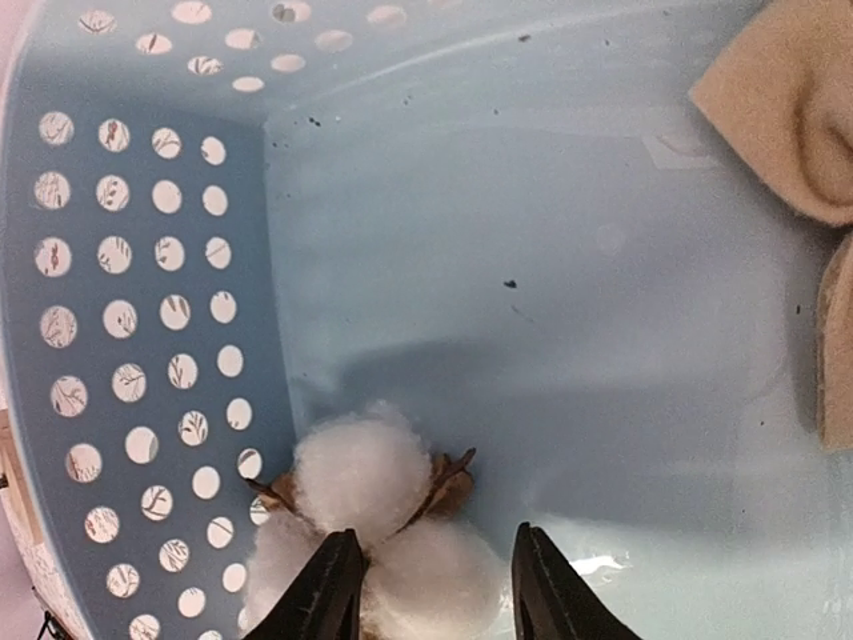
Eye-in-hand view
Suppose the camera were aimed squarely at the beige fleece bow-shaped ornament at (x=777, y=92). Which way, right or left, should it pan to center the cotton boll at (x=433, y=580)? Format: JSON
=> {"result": "left"}
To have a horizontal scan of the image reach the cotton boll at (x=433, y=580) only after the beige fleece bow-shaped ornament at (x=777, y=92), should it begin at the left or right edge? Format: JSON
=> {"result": "right"}
